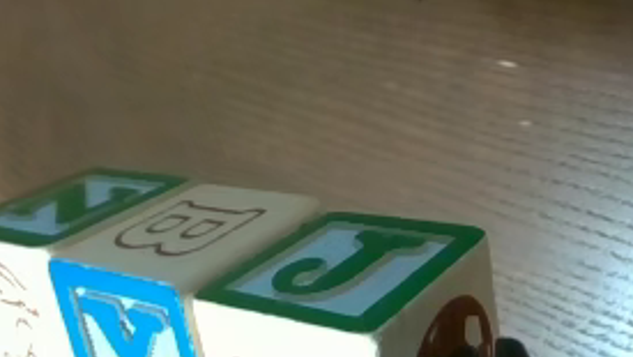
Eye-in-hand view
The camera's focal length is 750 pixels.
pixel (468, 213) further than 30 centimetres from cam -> Nope
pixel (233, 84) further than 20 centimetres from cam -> Yep
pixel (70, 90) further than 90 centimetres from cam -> Nope
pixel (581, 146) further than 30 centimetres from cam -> Nope
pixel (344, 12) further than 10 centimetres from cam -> Yep
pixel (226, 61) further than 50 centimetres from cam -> Nope
